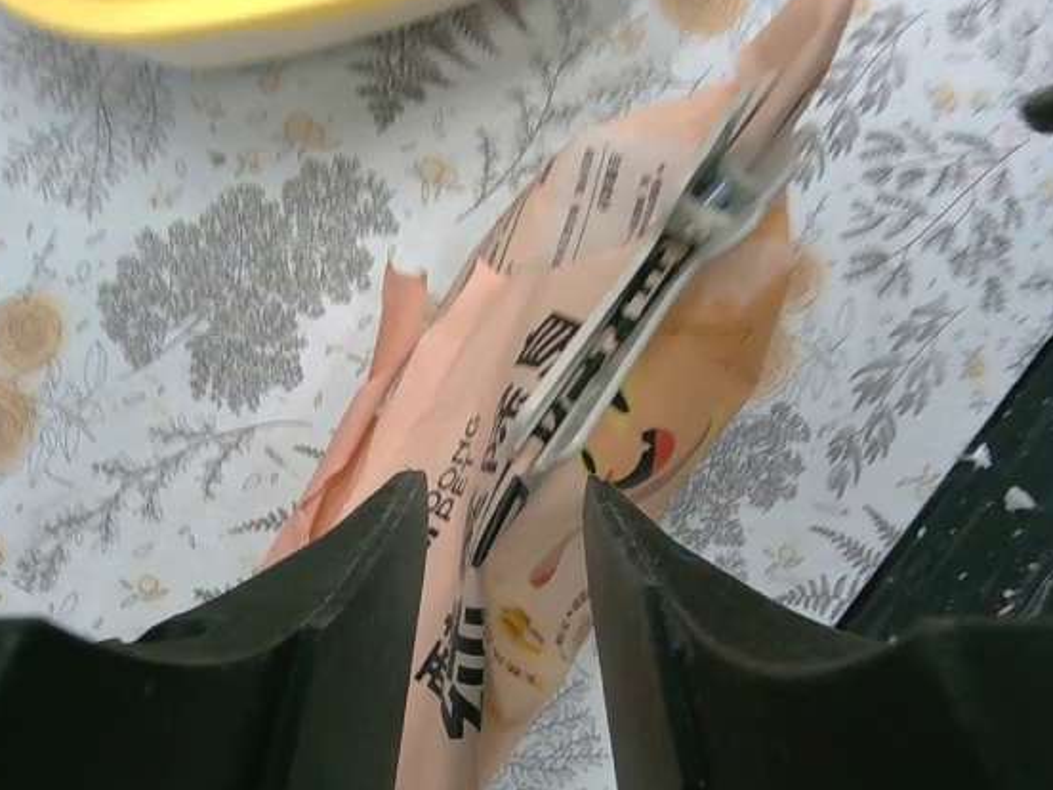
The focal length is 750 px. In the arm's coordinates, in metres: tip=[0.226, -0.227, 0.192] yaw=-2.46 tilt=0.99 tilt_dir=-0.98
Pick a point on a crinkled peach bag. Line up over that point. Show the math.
Crinkled peach bag: at (502, 626)
Spot straight below the gripper: (494, 492)
Offset right in the picture ≈ 0.007 m
Offset up in the picture ≈ -0.036 m
Picture right, in the arm's axes = (cos(yaw), sin(yaw)) = (cos(-2.46), sin(-2.46)) = (-0.777, -0.630)
Picture up, in the arm's axes = (-sin(yaw), cos(yaw)) = (0.630, -0.777)
Move = offset right × picture right + offset up × picture up = 0.007 × (-0.777, -0.630) + (-0.036) × (0.630, -0.777) = (-0.028, 0.024) m
New position = tip + move = (0.226, -0.227) + (-0.028, 0.024) = (0.198, -0.203) m
Length of the move = √((-0.028)² + 0.024²) = 0.037 m
Lined up before the move (within 0.02 m)? 0.037 ≥ 0.02, so no
